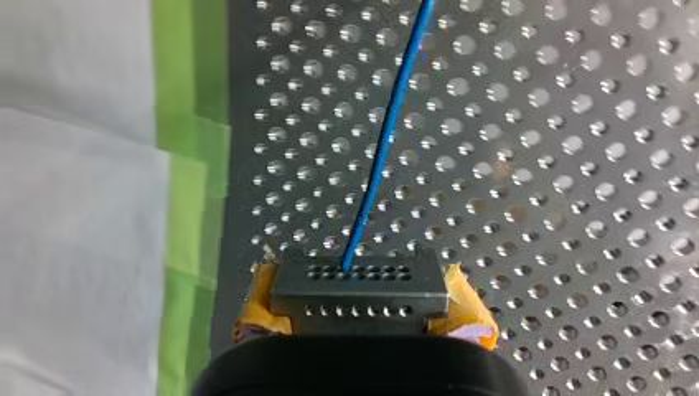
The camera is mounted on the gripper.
depth reading for the grey connector near (360,289) (centimetres): 11.2
camera-nearest of point (159,183) and point (432,126): point (432,126)
point (226,187) distance from lens (centimetres): 31.4
farther of point (559,263) and point (670,22): point (559,263)
point (536,94) vs point (112,241) closest: point (536,94)
estimated 3D distance, point (112,241) to the grey connector near (360,289) (centimetres): 30.4
